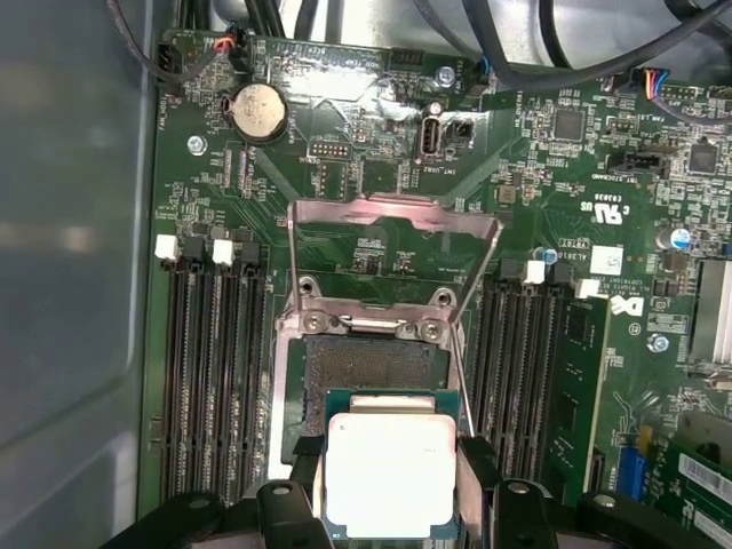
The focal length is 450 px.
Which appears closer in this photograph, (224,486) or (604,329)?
(604,329)

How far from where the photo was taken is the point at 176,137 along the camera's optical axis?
17.8 cm

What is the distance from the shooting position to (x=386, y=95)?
180mm

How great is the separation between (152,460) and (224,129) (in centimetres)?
13.9

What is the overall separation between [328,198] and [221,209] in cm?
4.3

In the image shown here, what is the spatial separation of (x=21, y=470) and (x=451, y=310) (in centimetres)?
14.5

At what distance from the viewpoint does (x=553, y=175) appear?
0.18 m

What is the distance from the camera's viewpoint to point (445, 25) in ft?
0.62

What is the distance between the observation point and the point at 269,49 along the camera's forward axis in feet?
0.58

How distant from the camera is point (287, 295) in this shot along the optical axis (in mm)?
184

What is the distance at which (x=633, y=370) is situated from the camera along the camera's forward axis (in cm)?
19.3

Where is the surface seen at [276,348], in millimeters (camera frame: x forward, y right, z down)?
(184, -36, 28)

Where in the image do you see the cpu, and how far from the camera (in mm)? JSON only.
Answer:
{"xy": [389, 486], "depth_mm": 144}

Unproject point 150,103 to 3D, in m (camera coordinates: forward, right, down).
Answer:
(0.174, -0.083, -0.068)

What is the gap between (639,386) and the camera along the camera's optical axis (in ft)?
0.63

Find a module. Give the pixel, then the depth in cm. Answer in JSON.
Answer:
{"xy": [578, 390], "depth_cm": 16.9}

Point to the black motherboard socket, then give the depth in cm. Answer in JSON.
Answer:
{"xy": [372, 366], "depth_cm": 18.5}

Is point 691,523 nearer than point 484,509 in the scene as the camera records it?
No

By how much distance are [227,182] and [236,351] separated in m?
0.07

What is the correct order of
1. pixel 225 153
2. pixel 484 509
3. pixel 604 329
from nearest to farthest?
pixel 484 509 → pixel 604 329 → pixel 225 153
